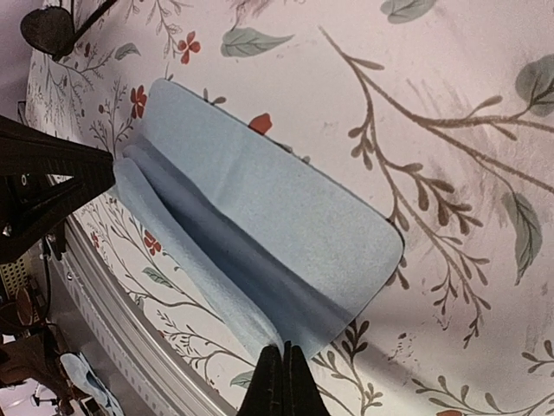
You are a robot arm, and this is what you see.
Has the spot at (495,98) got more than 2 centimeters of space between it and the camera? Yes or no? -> yes
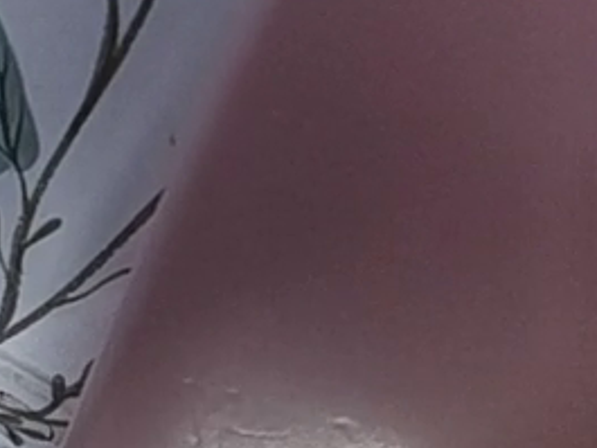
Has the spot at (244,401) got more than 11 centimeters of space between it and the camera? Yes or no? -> no
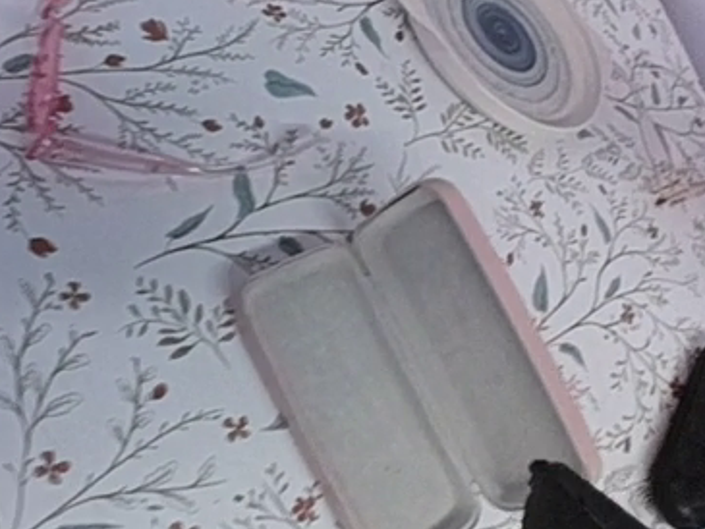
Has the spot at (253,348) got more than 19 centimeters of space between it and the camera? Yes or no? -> yes
